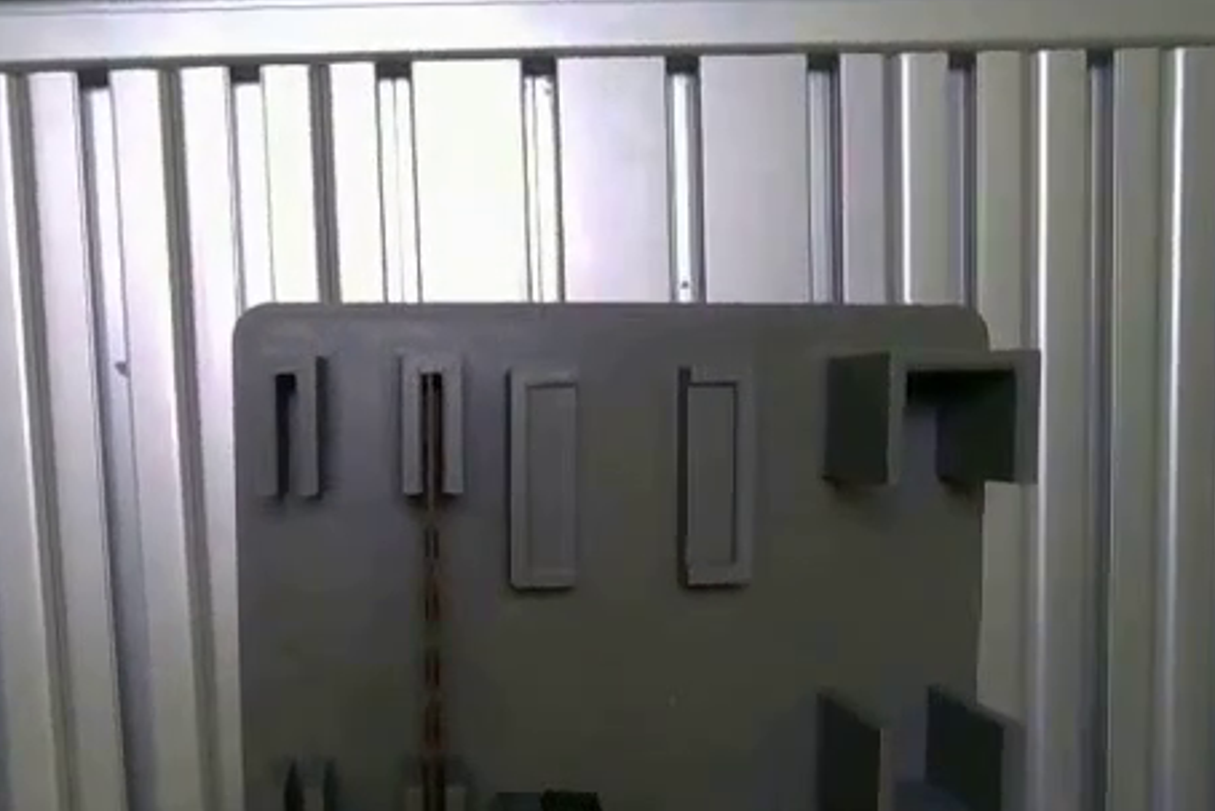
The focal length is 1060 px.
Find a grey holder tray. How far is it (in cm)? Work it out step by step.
Position in the image: (710, 507)
Endpoints: (242, 593), (977, 630)
Apparent span = sqrt((977 - 242)**2 + (630 - 593)**2) = 736 px
Physical span ~ 20.4 cm
Distance = focal length * physical span / apparent span = 1060 * 20.4 / 736 = 29.4 cm
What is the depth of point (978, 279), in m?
0.294
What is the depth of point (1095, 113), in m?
0.296
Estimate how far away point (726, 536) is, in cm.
28.1
